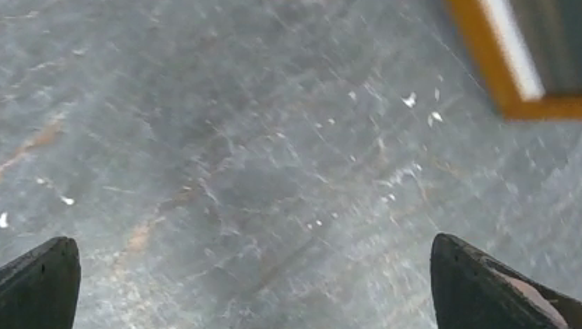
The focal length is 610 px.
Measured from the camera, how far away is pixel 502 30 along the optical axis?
1.443 ft

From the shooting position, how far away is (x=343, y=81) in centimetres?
46.7

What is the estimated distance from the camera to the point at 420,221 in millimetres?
477

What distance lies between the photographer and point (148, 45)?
440 mm

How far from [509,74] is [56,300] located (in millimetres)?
405

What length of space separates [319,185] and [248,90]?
0.295 feet

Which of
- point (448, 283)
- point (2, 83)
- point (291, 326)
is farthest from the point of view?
point (291, 326)

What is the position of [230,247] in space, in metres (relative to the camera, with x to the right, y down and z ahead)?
(-0.046, 0.062, 0.450)

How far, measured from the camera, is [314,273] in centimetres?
46.1

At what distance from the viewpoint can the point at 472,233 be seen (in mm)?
484

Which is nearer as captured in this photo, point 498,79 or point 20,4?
point 20,4

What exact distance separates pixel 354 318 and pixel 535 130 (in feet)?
0.68

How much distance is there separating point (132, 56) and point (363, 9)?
17.9cm

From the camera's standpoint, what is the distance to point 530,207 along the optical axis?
495mm

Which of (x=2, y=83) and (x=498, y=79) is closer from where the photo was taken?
(x=2, y=83)

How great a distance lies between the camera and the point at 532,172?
1.621 feet

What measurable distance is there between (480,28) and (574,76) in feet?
0.24

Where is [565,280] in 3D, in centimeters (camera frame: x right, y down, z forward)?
(22.2, 9.4, 50.0)

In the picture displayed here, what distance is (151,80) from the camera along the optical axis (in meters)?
0.44

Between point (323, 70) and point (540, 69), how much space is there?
0.16 metres

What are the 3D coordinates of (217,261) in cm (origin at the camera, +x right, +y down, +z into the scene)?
(-5.5, 7.2, 44.8)

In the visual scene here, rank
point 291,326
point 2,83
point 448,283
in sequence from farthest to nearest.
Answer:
point 291,326 > point 2,83 > point 448,283

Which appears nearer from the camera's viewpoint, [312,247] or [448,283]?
[448,283]
